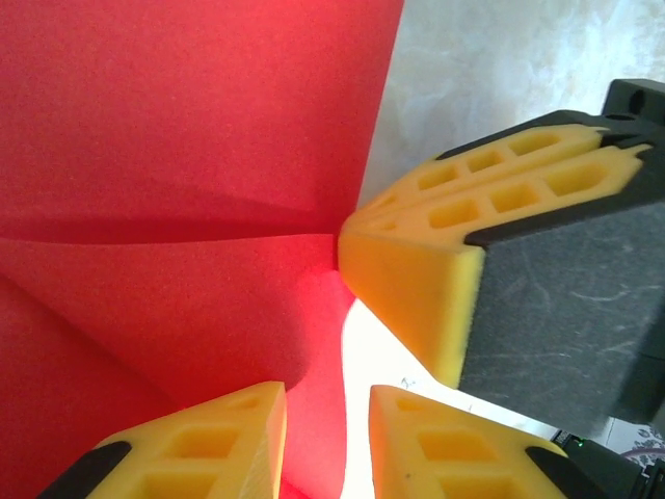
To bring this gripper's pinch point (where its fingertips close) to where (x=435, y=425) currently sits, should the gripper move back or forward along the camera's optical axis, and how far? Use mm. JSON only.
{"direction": "back", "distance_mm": 23}

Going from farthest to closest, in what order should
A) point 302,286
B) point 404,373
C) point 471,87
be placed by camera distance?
point 404,373
point 471,87
point 302,286

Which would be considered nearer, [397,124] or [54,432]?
[54,432]

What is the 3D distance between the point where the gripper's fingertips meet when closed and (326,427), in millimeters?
50

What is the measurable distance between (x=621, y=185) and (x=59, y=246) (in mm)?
94

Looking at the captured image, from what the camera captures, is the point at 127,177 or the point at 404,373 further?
the point at 404,373

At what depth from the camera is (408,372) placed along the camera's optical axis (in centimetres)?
16.9

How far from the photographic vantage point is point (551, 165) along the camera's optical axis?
0.08 meters

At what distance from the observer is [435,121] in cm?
13.6

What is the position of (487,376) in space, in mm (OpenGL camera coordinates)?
(30, -23, -76)

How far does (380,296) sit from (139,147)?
0.186 feet

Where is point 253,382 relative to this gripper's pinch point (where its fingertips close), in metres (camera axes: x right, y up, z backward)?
(-0.020, 0.000, -0.016)

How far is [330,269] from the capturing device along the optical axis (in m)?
0.12

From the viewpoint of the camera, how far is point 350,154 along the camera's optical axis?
113mm

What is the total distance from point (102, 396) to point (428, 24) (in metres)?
0.13

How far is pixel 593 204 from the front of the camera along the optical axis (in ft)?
0.20

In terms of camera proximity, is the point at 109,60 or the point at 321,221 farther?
the point at 321,221

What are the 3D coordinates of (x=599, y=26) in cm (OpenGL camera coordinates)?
(13.8, 11.5, -20.5)

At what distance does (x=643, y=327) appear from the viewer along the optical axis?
0.226 ft

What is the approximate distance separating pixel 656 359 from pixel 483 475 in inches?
1.68

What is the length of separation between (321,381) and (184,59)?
0.10 m

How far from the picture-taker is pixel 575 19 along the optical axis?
0.606 ft

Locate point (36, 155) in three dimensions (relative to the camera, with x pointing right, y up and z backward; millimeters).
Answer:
(-48, 16, -67)

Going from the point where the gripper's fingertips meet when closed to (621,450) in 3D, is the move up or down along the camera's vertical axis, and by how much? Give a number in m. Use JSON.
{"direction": "down", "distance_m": 0.146}

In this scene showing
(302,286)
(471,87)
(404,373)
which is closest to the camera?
(302,286)

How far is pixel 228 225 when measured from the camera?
9.4 cm

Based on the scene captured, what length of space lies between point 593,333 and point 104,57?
0.10 meters
